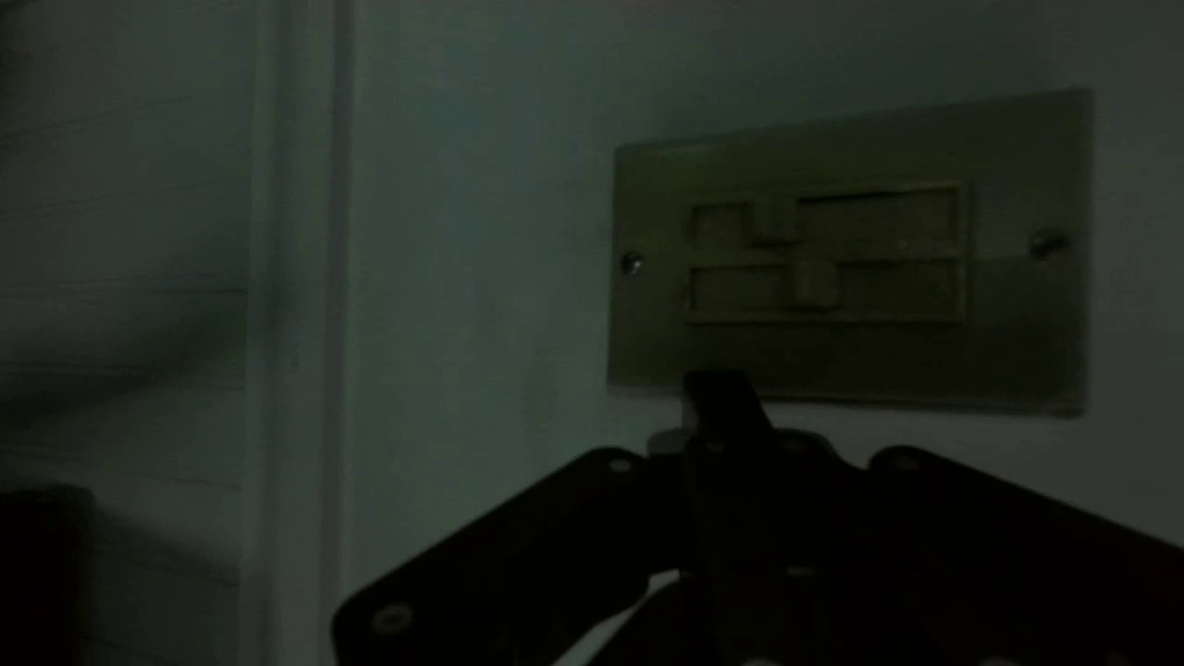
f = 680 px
| grip width for the switch plate | 6.8 cm. |
| estimated depth of the switch plate | 16.2 cm. |
